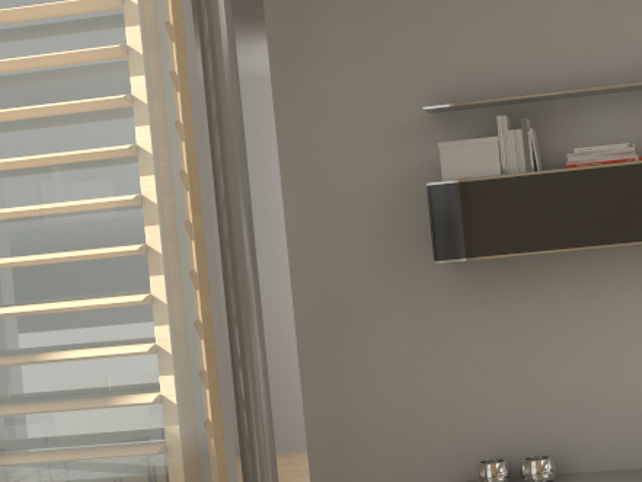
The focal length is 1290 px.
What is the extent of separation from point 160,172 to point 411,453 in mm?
1949

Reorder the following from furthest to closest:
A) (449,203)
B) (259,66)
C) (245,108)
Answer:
(245,108)
(259,66)
(449,203)

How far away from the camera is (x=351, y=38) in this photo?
527cm

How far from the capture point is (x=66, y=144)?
10.6ft

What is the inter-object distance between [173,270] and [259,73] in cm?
538

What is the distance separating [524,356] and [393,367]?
54cm

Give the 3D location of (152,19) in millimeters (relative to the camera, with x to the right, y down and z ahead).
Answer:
(-502, -662, 3900)

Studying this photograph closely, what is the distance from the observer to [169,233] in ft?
12.7

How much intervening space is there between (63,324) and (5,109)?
53cm

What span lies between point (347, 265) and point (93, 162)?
6.76ft

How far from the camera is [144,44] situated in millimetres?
3819

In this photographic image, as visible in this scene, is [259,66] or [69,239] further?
[259,66]

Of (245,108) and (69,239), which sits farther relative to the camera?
(245,108)

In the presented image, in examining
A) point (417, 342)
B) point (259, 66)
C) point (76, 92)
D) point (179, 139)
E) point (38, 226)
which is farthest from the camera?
point (259, 66)

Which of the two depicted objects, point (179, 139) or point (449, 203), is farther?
point (449, 203)

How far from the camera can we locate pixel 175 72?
406 cm

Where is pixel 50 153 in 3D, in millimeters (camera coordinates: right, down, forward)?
(-642, -208, 3127)

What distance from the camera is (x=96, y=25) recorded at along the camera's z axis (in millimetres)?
3481

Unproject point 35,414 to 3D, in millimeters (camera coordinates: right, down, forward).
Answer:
(-631, 384, 2928)

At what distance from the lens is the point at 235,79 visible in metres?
4.48

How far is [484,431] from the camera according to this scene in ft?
17.0

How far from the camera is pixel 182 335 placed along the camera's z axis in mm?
3896

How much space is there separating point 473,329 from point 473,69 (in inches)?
41.3
